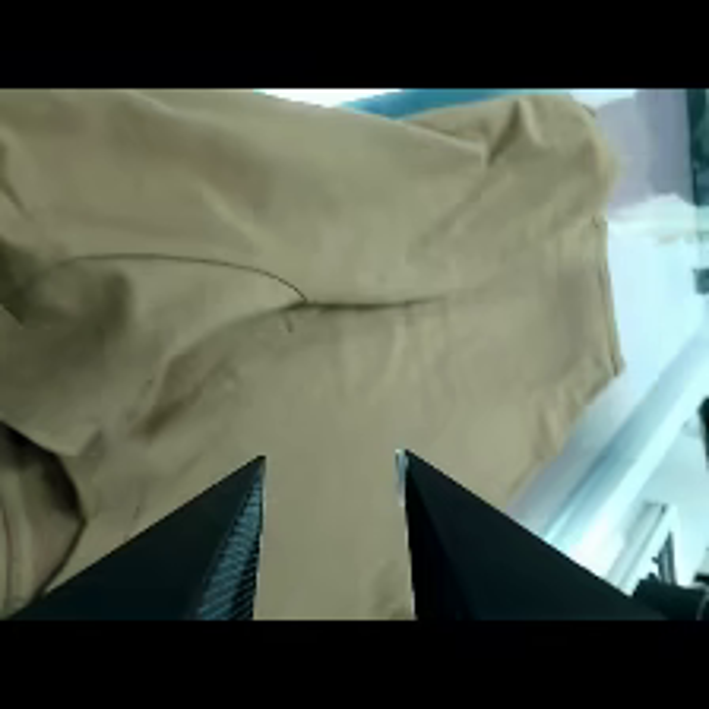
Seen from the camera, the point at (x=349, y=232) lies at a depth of 44.6 cm.
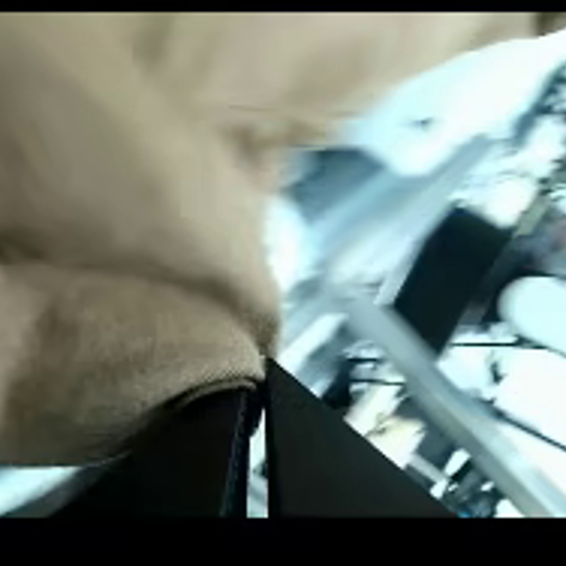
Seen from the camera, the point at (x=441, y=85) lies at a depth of 51.9 cm.
